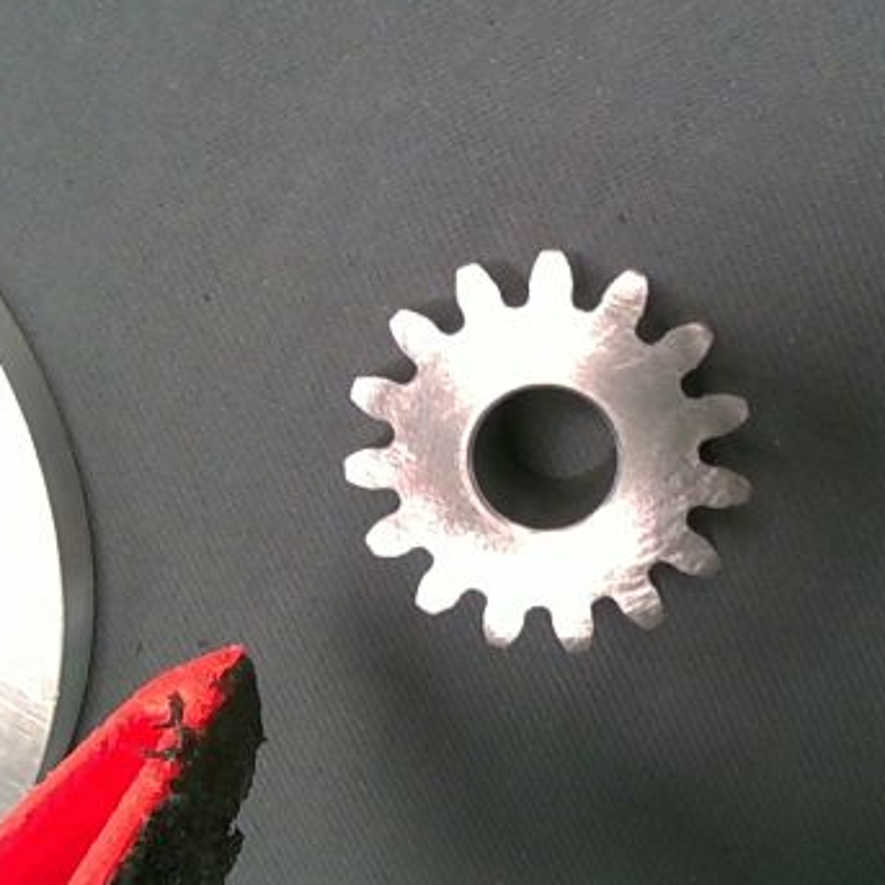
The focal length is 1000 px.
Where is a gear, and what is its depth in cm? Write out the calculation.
Position in the image: (543, 341)
Opposite edges: (539, 605), (563, 258)
Size in the image = √((563 - 539)² + (605 - 258)²) = 348 px
Physical size ≈ 3.6 cm
Distance from the camera = focal length · physical size / size in the image = 1000 · 3.6 / 348 = 10.3 cm
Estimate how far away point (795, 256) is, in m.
0.120
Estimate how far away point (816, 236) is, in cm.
12.0
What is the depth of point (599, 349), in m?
0.100
